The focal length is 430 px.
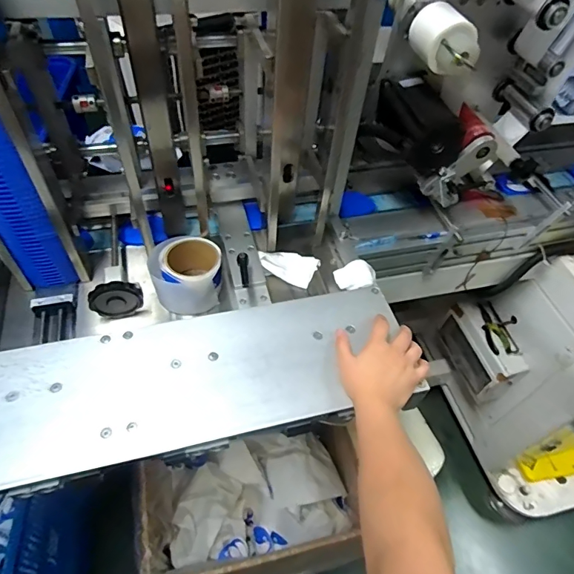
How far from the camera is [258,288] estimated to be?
0.664 meters

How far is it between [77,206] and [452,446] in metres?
1.420

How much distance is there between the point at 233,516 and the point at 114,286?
2.618ft

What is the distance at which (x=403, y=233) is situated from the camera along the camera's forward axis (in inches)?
32.19

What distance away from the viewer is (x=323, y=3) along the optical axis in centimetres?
59.6

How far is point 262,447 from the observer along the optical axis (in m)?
1.207

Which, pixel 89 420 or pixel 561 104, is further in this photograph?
pixel 561 104

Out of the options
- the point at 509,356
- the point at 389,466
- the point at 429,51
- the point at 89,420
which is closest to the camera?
the point at 389,466

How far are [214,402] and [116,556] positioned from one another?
868 millimetres

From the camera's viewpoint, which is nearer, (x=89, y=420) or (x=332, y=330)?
(x=89, y=420)

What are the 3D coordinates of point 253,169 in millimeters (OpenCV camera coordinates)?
(-59, -212, 768)

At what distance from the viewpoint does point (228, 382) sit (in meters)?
0.559

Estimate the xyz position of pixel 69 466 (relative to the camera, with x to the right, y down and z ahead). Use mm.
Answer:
(-246, 203, 483)

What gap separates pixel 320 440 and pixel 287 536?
0.877 feet

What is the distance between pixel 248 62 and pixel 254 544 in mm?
1121

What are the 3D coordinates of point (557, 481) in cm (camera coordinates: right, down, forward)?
(80.7, 58.1, 129.5)

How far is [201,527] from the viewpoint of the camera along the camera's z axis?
108.1 cm

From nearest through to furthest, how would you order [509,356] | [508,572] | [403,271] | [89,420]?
[89,420]
[403,271]
[509,356]
[508,572]

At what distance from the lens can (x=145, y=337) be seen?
59.7 centimetres

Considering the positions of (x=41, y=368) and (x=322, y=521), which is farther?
(x=322, y=521)

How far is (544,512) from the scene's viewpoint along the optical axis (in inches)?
49.22

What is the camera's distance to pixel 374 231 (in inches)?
32.69

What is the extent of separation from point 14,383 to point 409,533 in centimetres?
48.6
